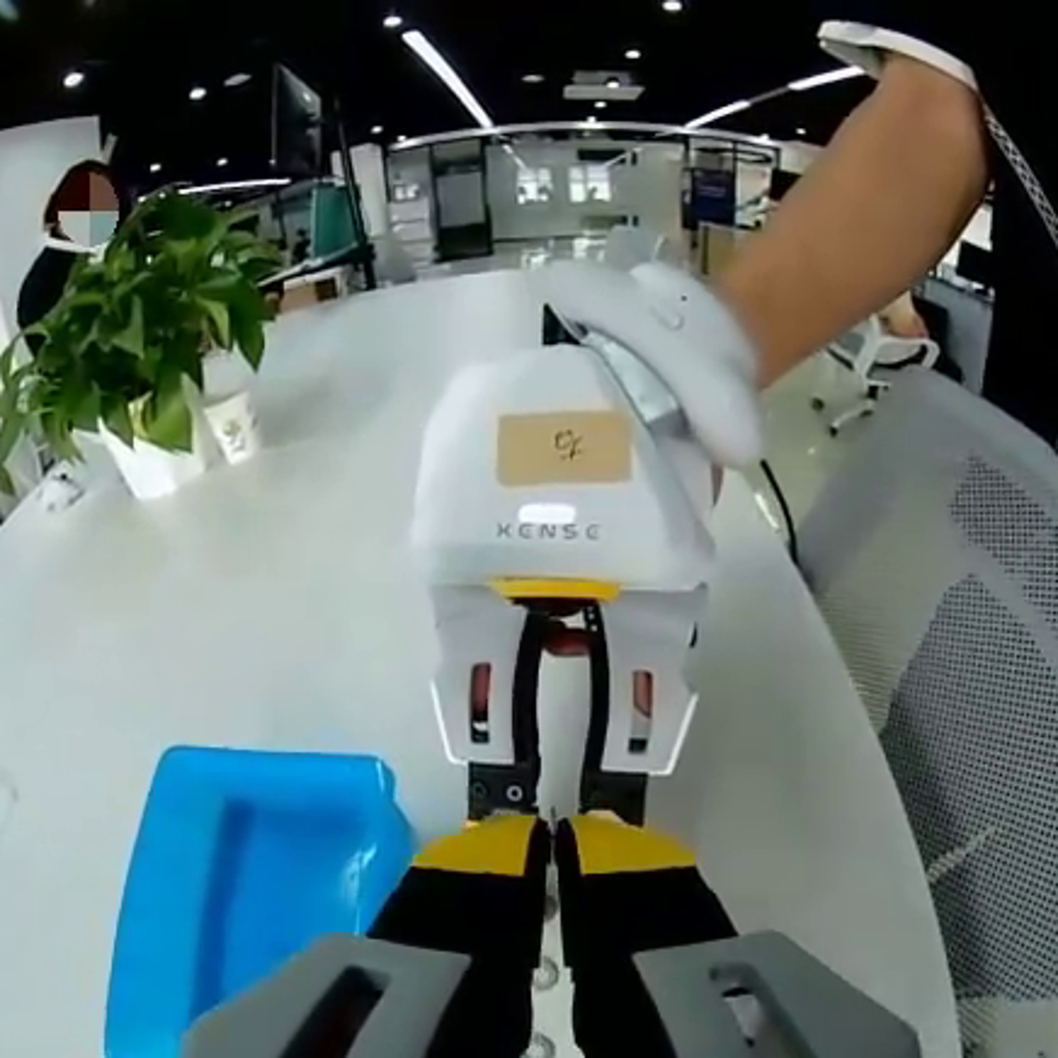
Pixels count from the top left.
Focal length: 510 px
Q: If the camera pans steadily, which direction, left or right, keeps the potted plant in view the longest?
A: left
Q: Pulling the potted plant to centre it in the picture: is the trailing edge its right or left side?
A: left
